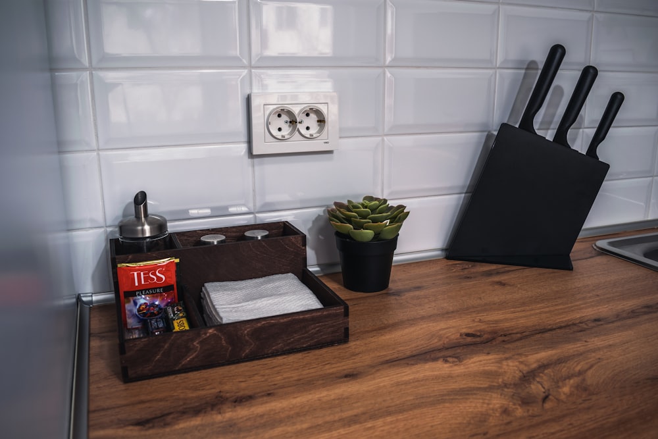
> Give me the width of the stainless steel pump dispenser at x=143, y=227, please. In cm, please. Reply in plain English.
Side to side, the width of the stainless steel pump dispenser at x=143, y=227 is about 7.2 cm.
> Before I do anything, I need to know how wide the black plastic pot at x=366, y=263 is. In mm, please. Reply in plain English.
Side to side, the width of the black plastic pot at x=366, y=263 is about 85 mm.
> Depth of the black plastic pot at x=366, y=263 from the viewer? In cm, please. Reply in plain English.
The black plastic pot at x=366, y=263 has a depth from the camera of 108.2 cm.
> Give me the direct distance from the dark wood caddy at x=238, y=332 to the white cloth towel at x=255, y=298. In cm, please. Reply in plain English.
Measured in 3D, the distance from the dark wood caddy at x=238, y=332 to the white cloth towel at x=255, y=298 is 7.4 cm.
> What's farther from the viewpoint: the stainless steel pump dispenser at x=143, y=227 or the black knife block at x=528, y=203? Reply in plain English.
Of the two, the stainless steel pump dispenser at x=143, y=227 and the black knife block at x=528, y=203, the farther is the black knife block.
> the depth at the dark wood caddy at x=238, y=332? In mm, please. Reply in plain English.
From the viewpoint of this photo, the dark wood caddy at x=238, y=332 is 905 mm away.
